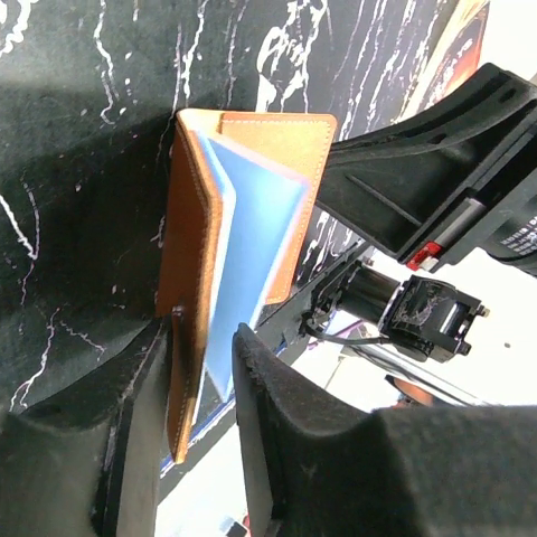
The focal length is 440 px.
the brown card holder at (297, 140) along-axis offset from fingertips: 0.08 metres
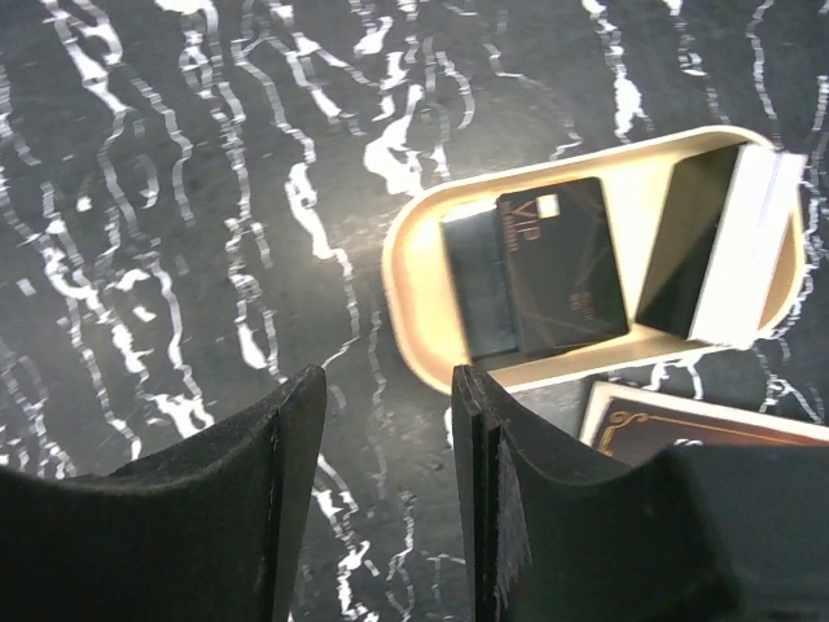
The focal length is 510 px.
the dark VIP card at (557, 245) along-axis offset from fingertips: 0.11 metres
